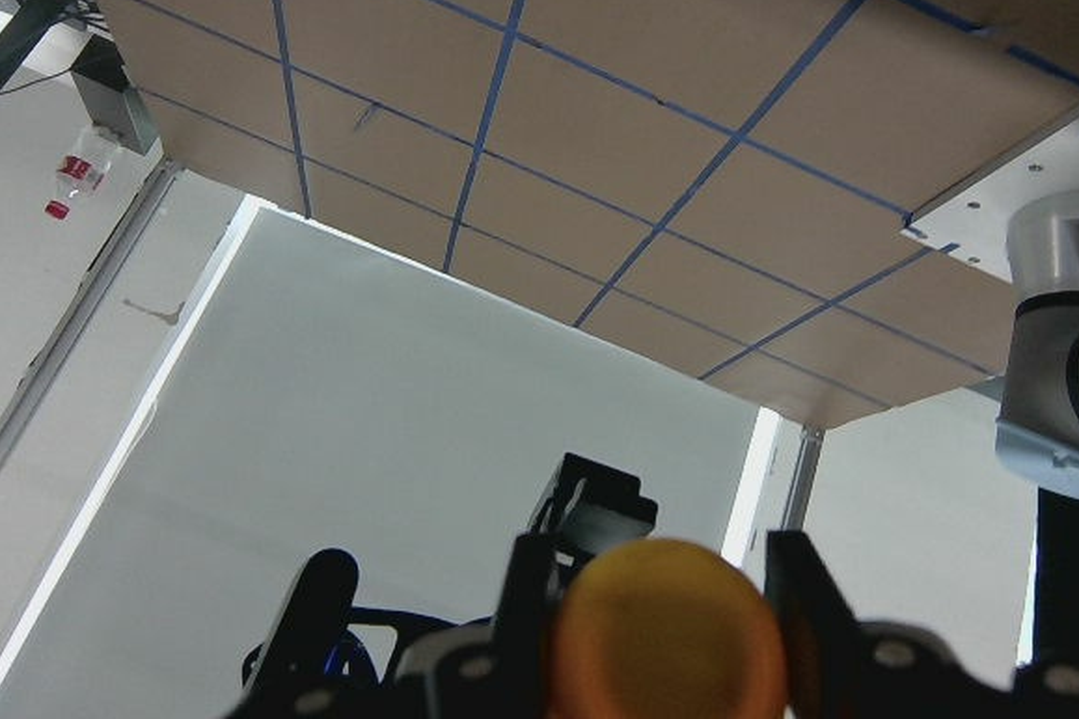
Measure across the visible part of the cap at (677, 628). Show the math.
Physical size ≈ 3.5 cm
Edge pixels: (554, 628), (778, 628)
Size in pixels = 778 - 554 = 224 px
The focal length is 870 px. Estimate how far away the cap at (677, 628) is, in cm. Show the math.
Depth = focal length * physical size / size in pixels = 870 * 3.5 / 224 = 13.6 cm
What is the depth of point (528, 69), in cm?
85.2
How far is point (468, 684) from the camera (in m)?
0.11
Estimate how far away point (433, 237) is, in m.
1.32
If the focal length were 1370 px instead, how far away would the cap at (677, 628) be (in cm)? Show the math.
Depth = focal length * physical size / size in pixels = 1370 * 3.5 / 224 = 21.4 cm
